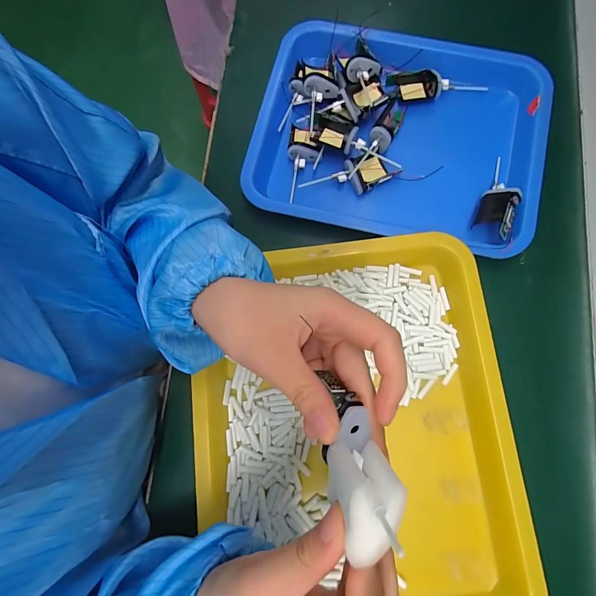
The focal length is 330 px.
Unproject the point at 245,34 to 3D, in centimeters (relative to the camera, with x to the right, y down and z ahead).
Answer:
(-6.1, -32.0, 41.4)

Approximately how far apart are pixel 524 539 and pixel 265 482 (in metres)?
0.21

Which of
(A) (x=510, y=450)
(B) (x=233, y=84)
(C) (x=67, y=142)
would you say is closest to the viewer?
(C) (x=67, y=142)

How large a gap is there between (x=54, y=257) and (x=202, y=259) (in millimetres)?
77

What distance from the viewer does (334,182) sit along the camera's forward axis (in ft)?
1.11

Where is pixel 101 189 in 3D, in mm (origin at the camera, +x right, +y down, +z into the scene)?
(-133, -74, 239)

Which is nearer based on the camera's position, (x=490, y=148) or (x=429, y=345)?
(x=429, y=345)

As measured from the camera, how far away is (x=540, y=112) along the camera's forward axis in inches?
12.83

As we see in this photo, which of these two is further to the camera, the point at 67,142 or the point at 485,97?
the point at 485,97

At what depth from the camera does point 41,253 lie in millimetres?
186

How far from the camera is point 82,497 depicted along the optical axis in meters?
0.20

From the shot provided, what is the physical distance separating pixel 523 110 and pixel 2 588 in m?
0.54

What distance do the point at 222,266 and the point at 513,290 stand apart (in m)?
0.28

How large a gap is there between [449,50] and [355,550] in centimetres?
44.2

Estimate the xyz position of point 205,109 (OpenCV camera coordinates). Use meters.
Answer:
(-0.307, -0.641, 1.169)

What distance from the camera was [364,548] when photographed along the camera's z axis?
0.13 meters

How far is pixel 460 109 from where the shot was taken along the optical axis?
350mm

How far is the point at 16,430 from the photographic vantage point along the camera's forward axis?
0.16m

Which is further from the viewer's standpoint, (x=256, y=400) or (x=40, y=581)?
(x=256, y=400)

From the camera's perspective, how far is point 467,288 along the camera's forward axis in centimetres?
30.1

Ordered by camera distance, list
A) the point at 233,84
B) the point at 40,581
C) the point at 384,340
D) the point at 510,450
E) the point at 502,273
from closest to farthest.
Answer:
the point at 384,340 → the point at 40,581 → the point at 510,450 → the point at 502,273 → the point at 233,84

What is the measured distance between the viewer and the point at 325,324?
0.558 ft

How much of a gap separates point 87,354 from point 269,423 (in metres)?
0.16
